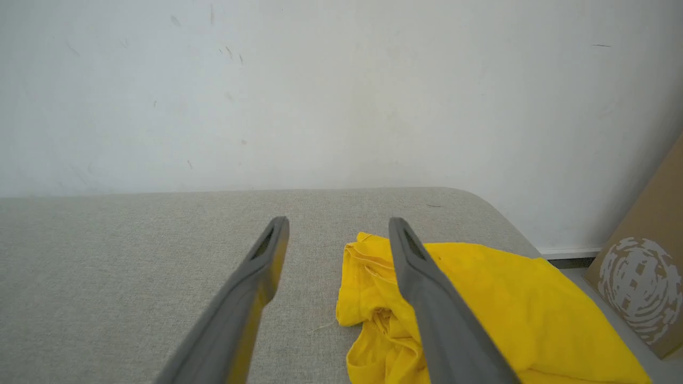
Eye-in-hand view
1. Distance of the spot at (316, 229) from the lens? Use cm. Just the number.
34.1
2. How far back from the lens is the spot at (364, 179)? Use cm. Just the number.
59.4
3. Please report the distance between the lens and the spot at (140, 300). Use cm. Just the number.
24.2
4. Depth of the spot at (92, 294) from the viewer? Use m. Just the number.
0.245
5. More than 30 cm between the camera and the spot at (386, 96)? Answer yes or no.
Yes
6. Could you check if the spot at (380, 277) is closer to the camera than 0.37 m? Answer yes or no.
Yes
